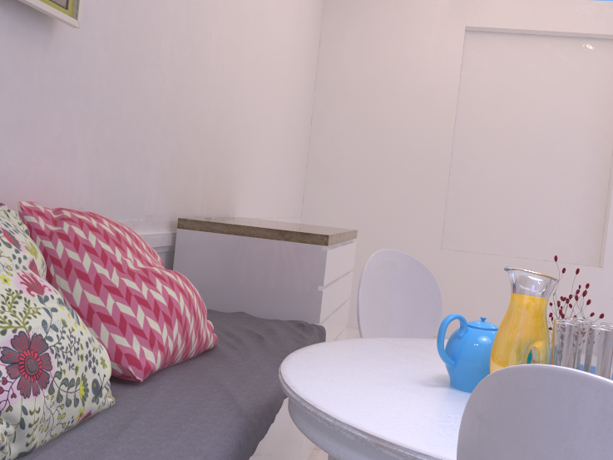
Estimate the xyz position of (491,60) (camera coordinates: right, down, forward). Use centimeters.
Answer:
(149, -137, 593)

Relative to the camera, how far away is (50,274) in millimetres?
1828

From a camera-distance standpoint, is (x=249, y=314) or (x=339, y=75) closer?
(x=249, y=314)

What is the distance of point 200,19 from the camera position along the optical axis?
325 cm

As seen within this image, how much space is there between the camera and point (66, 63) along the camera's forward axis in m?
2.19

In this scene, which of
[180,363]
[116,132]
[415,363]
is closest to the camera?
[415,363]

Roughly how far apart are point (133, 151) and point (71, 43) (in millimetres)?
588

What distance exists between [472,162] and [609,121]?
1.09 m

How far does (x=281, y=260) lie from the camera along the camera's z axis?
306 cm

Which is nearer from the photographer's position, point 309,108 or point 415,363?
point 415,363

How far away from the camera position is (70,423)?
1.40m

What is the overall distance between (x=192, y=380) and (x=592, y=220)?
4683mm

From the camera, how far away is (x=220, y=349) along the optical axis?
226 centimetres

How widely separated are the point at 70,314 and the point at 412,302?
1.35 metres

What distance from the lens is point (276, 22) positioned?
15.0 feet

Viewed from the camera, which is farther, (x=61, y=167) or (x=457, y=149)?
(x=457, y=149)

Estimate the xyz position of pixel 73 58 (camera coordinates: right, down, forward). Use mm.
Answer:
(-705, -519, 2223)

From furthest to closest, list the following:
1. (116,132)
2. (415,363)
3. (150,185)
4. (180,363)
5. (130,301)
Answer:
(150,185) > (116,132) > (180,363) > (130,301) > (415,363)

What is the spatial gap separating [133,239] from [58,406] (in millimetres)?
775

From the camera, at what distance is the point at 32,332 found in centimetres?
130

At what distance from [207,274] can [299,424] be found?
1.81m

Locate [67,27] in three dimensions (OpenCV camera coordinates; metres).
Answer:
(-0.71, -0.60, 2.17)

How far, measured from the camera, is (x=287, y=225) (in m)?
3.56
